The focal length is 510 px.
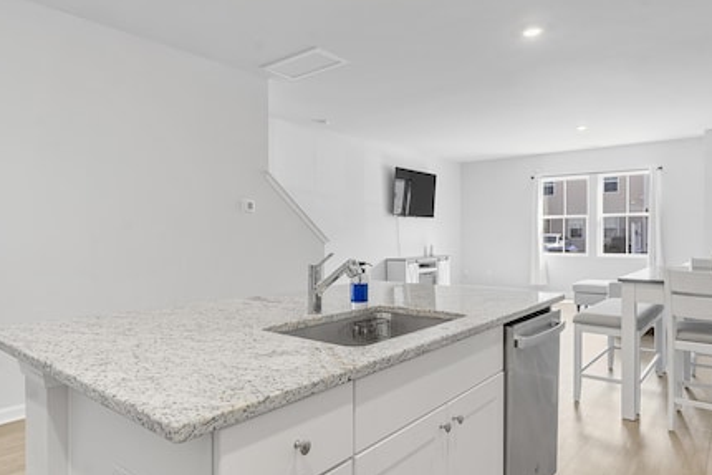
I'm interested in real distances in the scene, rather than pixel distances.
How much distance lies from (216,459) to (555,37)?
12.3 feet

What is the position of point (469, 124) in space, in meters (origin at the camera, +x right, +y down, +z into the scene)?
(1.42, -1.42, 6.51)

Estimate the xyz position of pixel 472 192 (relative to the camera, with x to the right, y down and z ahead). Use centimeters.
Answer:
(216, -84, 967)

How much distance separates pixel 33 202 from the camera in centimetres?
297

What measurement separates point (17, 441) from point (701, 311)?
3.79 meters

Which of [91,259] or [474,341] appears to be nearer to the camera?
[474,341]

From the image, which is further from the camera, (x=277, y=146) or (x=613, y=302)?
(x=277, y=146)

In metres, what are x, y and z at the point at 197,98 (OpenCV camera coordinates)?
(-1.24, -1.09, 3.90)

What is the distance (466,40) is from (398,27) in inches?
22.4

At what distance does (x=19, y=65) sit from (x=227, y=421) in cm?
307

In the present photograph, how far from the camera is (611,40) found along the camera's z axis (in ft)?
12.4

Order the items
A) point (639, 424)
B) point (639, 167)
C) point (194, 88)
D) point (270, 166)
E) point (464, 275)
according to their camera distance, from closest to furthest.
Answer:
point (639, 424), point (194, 88), point (270, 166), point (639, 167), point (464, 275)

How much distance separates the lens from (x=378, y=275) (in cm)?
772

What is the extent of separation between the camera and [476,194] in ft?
31.6

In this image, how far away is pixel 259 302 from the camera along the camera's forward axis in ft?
7.00

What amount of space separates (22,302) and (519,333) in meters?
2.80

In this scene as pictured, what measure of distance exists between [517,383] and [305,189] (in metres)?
4.85

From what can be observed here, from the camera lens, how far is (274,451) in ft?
3.13

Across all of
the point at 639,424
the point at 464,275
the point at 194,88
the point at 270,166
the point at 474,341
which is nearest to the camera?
the point at 474,341

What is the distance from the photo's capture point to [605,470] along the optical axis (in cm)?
250

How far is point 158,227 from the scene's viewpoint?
11.8ft

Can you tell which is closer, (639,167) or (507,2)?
(507,2)

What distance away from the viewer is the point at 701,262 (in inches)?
180
